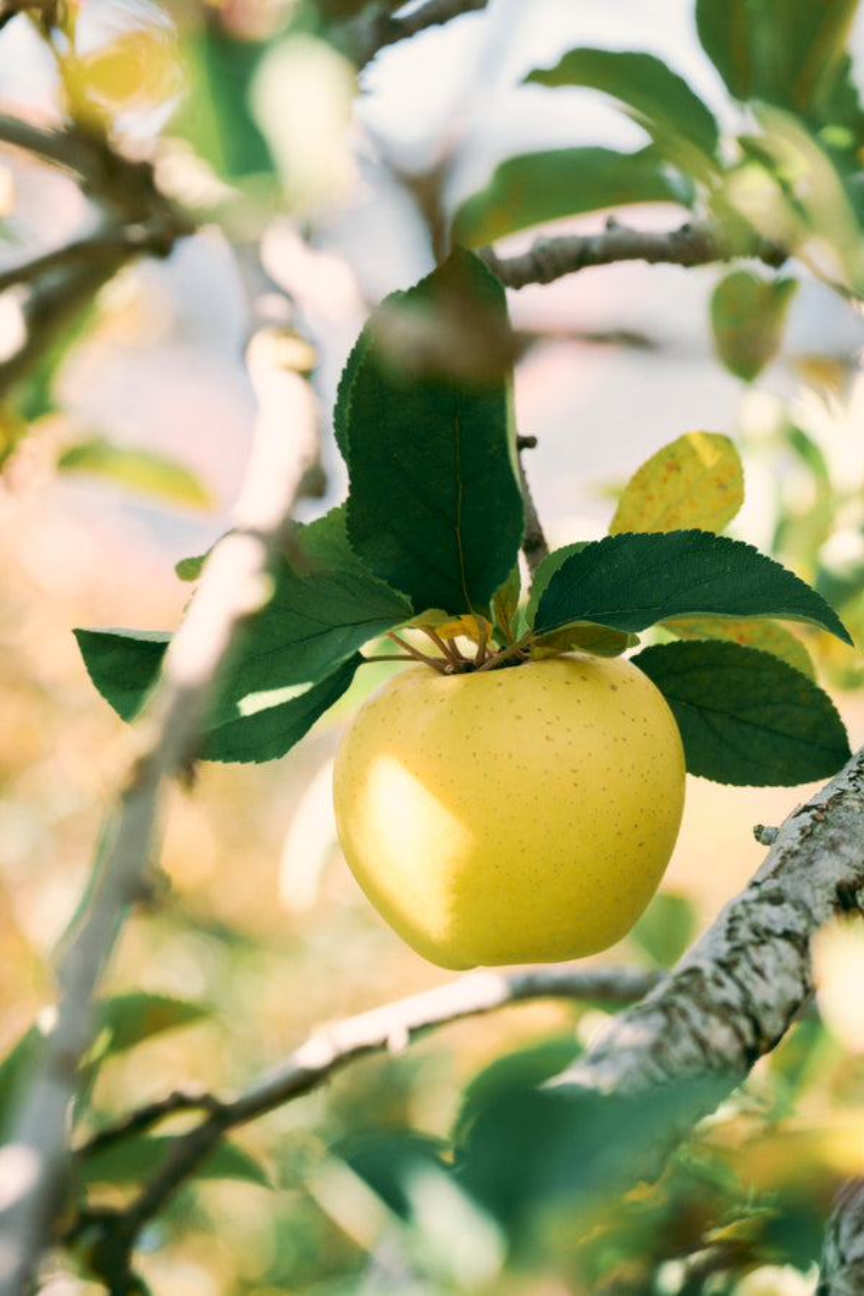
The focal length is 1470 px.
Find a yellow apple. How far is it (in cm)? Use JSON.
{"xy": [510, 808], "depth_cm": 31.9}
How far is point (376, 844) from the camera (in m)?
0.334
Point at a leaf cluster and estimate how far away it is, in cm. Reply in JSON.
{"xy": [468, 566], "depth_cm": 31.8}
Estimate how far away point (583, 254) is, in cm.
40.4
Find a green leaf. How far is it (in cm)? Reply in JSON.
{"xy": [437, 442], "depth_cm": 30.2}
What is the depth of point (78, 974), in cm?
18.4
